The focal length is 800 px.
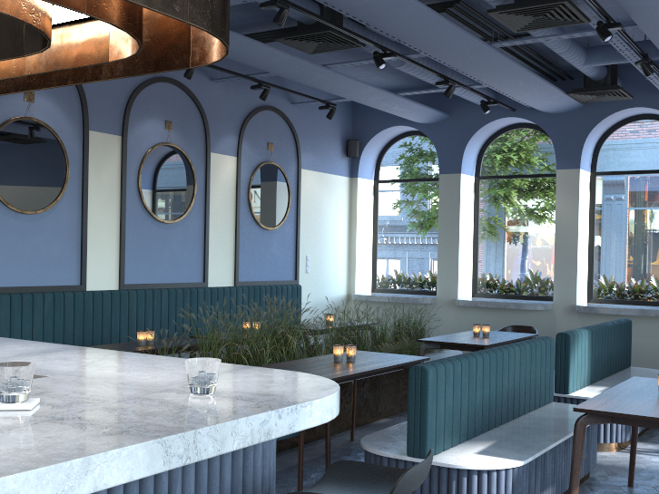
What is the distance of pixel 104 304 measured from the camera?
7.79 meters

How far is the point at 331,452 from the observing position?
20.4 ft

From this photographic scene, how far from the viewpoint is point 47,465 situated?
62.9 inches

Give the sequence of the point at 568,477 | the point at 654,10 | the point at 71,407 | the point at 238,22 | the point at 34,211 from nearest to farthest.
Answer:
the point at 71,407, the point at 568,477, the point at 654,10, the point at 34,211, the point at 238,22

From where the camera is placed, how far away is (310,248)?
35.7ft

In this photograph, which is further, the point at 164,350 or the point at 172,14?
the point at 164,350

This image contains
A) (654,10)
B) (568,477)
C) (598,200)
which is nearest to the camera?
(568,477)

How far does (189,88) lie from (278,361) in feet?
11.6

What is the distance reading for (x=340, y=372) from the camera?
5.37 meters

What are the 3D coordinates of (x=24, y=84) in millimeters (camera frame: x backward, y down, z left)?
(-3452, -689, 1292)

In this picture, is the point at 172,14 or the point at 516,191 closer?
the point at 172,14

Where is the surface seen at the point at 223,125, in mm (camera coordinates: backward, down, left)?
(-9356, -1404, 1221)

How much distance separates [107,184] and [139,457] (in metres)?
6.46

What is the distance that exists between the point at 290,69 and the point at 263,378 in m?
5.77

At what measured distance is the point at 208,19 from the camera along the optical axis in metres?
2.45

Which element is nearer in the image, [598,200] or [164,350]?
[164,350]

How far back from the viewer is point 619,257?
10.1 m

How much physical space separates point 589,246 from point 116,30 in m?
8.53

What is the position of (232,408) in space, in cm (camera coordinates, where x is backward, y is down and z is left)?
(-223, 45, 27)

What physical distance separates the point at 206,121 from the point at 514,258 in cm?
455

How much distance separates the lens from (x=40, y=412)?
212 centimetres

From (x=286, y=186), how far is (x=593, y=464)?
5.85 m

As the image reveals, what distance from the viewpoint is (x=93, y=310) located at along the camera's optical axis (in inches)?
303
